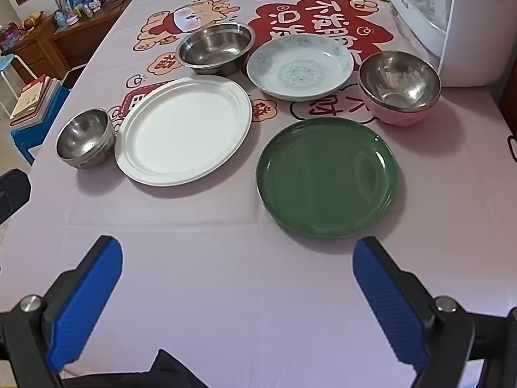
> Suppose the small steel bowl at (84, 137) and a cup placed at the exact middle of the image trade positions. Which way does the cup travel, left or right?
(A) left
(B) right
(A)
> With the gripper at the image centre, which of its sides is more likely to bump the small steel bowl at (84, 137), right or left?
(A) right
(B) left
(B)
